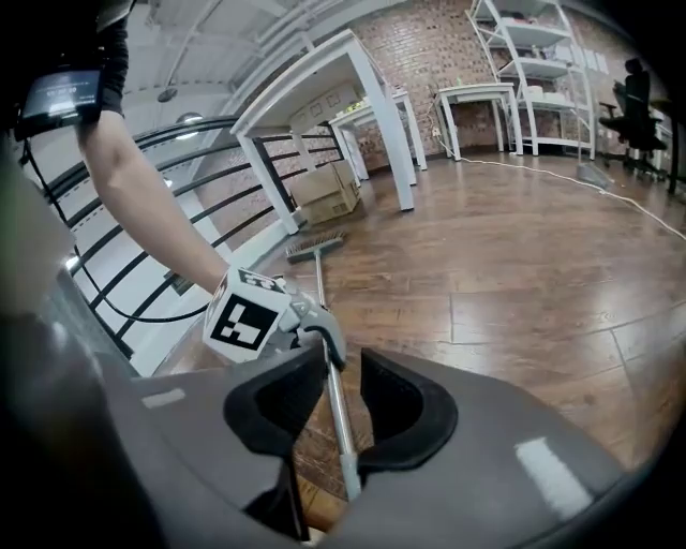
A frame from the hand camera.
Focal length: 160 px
Please tell me the depth of pixel [429, 132] as seen from the camera. Use centimetres.
Answer:
155.1 centimetres
Find the depth of pixel [345, 311]. Use centimetres.
Answer:
32.6 centimetres
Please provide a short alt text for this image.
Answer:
Gripper view of a long-handled brush indoors
Depth ordering question: pixel [404, 341] in front of the cardboard box seen at [322, 192] relative to the camera? True or false?
Answer:
true
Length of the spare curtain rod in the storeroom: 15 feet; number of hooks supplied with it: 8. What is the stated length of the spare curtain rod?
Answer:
The stated length of the spare curtain rod is 15 feet.
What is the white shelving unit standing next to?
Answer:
The white shelving unit is standing next to a small white table.
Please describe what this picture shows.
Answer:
A wide-angle view from a gripper shows a gloved hand and a long-handled brush above a wooden floor, in a room with white tables, shelving, a black railing and a brick wall.
